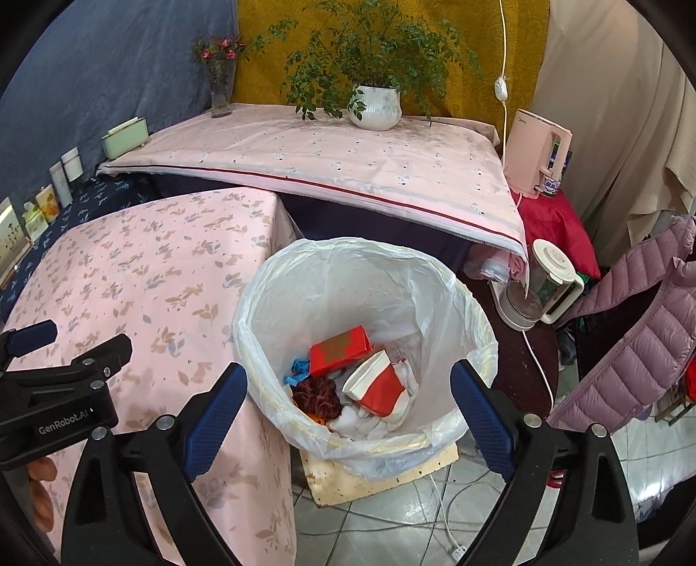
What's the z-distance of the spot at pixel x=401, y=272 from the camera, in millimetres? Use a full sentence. Relative to the camera, the spot at pixel x=401, y=272 sits at a depth of 344mm.
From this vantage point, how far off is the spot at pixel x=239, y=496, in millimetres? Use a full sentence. The spot at pixel x=239, y=496 lies at roughly 149mm from the camera.
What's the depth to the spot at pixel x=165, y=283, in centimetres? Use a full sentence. The distance between the lens and the spot at pixel x=165, y=283 is 29.1cm.
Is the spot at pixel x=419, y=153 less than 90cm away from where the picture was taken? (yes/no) Yes
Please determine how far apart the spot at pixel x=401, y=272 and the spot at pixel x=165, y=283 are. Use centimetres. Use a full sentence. The direct distance between the spot at pixel x=401, y=272 and the spot at pixel x=165, y=283 works out to 31.1cm.
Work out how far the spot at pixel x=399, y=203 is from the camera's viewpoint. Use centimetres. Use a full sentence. The spot at pixel x=399, y=203 lies at roughly 39.4cm from the camera.
